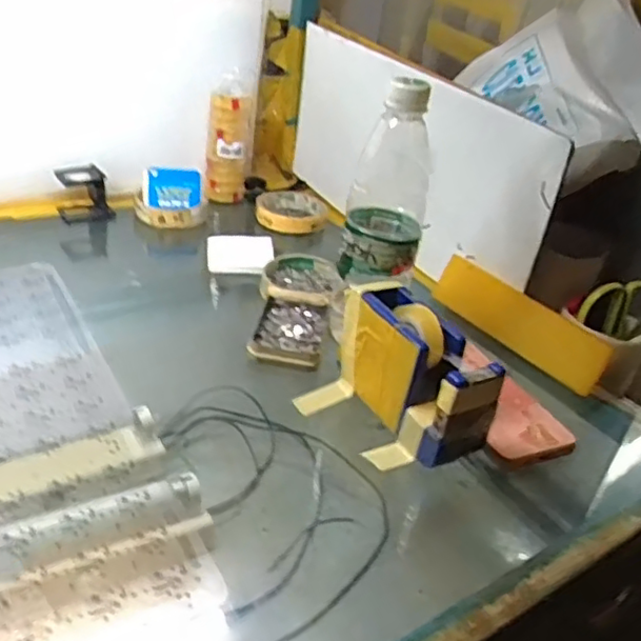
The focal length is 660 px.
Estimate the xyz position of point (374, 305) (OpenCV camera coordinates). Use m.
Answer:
(0.040, -0.011, 0.497)

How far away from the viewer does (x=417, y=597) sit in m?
0.573

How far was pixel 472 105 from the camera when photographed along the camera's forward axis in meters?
0.633

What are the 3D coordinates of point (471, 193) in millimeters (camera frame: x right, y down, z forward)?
(151, -128, 662)

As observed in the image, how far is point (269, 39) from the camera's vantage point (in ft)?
2.855

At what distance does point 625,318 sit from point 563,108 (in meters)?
0.216

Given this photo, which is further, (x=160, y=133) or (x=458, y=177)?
(x=160, y=133)

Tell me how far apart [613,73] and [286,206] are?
40.3 cm

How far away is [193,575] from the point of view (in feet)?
1.199

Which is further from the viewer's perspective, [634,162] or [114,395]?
[634,162]

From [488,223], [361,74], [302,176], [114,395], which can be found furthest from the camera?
[302,176]

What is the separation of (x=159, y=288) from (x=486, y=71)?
45.6 centimetres

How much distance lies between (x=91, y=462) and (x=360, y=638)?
0.270m

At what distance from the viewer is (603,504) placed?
641mm

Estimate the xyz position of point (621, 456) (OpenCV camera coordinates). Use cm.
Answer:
(27.2, 12.2, 59.8)

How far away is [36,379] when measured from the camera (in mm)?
493

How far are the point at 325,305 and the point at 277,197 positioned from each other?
0.942 feet

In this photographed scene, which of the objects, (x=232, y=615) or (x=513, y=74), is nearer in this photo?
(x=232, y=615)

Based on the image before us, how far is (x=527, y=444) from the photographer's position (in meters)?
0.494

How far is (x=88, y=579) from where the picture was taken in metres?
0.354

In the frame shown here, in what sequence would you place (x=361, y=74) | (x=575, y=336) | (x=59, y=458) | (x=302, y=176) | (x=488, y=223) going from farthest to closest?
(x=302, y=176) > (x=361, y=74) > (x=488, y=223) > (x=575, y=336) > (x=59, y=458)

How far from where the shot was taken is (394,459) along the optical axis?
47.2 centimetres

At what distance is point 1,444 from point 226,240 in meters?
0.359
